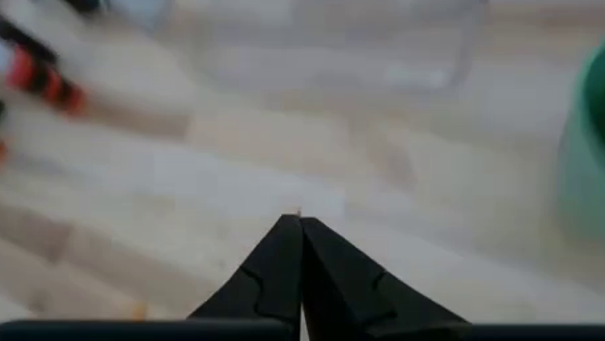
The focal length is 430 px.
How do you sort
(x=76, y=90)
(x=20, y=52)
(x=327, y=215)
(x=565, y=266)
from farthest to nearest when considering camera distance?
(x=76, y=90) > (x=20, y=52) > (x=327, y=215) > (x=565, y=266)

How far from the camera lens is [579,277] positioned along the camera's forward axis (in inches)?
10.12

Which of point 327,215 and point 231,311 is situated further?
point 327,215

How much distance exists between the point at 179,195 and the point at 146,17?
0.195 metres

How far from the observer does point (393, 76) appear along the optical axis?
1.078 ft

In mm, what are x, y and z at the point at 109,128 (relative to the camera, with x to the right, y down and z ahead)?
(-187, -41, 403)

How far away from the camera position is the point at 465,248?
10.99 inches

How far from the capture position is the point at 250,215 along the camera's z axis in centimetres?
33.0

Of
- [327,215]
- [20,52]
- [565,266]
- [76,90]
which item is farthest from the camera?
[76,90]

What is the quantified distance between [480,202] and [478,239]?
0.077 ft

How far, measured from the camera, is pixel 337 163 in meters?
0.322

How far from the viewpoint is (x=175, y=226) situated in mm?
347

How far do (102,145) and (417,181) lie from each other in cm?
28.8

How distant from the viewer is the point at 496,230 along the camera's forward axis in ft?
0.909

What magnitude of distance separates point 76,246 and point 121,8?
0.753ft

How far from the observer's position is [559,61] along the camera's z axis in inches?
11.63

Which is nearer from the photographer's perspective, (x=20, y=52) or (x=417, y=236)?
(x=417, y=236)

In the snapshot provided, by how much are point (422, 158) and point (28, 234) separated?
0.363 meters

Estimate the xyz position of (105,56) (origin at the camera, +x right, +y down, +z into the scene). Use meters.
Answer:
(-0.208, -0.121, 0.437)

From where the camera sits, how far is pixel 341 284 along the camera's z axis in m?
0.071

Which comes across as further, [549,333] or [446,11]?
[446,11]

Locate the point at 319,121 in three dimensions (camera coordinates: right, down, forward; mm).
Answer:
(12, -38, 337)

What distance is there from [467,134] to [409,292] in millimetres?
252
